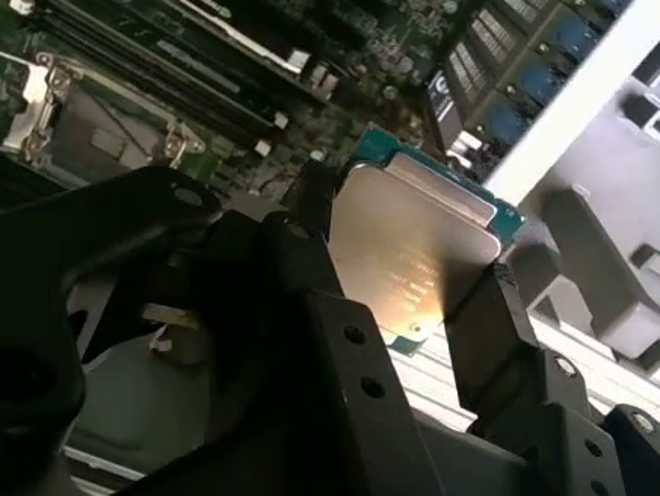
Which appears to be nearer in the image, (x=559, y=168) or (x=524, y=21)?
(x=524, y=21)

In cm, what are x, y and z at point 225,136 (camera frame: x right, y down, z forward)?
(-6.3, -6.8, 37.3)

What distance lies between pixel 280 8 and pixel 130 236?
0.891 ft

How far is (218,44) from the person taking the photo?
1.137ft

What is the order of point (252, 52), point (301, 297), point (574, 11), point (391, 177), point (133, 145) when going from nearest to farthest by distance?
1. point (301, 297)
2. point (391, 177)
3. point (574, 11)
4. point (252, 52)
5. point (133, 145)

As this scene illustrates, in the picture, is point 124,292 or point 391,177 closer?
point 124,292

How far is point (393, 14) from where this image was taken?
33.2 cm

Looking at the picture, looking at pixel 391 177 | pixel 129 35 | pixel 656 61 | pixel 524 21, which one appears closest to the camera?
pixel 391 177

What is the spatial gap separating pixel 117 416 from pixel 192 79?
0.650 ft

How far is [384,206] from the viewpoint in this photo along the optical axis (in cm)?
13.7

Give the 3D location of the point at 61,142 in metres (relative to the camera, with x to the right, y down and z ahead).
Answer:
(-0.164, -0.064, 0.382)

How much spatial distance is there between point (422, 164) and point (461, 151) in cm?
13.1

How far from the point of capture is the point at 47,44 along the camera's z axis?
35.4 centimetres

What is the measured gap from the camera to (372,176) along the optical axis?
13.4 centimetres

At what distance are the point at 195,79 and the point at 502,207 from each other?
0.863ft

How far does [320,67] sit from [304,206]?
18.6 cm

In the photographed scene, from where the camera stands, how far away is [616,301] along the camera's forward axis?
0.294 meters

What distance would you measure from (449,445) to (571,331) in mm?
431

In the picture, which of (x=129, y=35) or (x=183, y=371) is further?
(x=183, y=371)

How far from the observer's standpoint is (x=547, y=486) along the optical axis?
0.081m

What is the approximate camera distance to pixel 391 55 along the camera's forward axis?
34.4cm

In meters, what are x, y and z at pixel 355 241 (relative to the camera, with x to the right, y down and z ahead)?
(0.006, -0.002, 0.139)

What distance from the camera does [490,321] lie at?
13.7 cm
